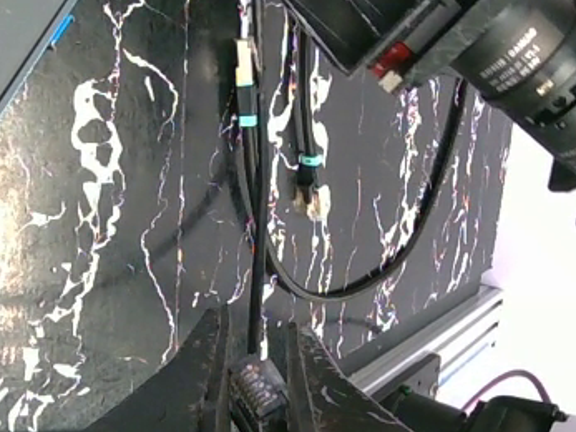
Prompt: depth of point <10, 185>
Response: 24.4 cm

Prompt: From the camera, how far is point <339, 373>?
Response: 10.4 cm

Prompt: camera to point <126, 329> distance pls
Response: 30.7 cm

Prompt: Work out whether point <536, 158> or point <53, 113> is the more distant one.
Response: point <536, 158>

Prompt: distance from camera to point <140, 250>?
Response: 30.5 cm

